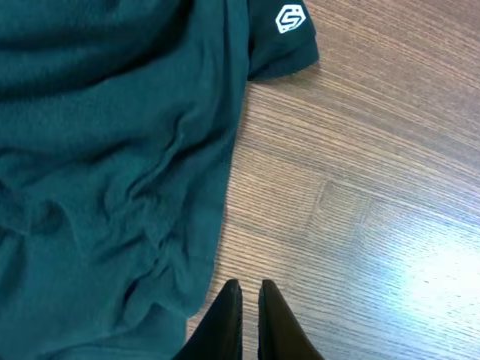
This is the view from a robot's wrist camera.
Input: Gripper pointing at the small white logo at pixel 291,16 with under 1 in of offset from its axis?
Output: No.
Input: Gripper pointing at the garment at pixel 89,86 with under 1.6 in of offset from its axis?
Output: No.
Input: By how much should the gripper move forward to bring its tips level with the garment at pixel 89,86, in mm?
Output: Close to 75 mm.
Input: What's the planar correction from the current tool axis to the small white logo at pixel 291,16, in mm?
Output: It's 24 mm to the right and 76 mm up.
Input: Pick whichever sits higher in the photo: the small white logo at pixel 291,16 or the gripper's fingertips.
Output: The small white logo at pixel 291,16 is higher in the photo.
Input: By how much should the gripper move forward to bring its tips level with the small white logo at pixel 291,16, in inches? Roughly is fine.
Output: Roughly 6 in.
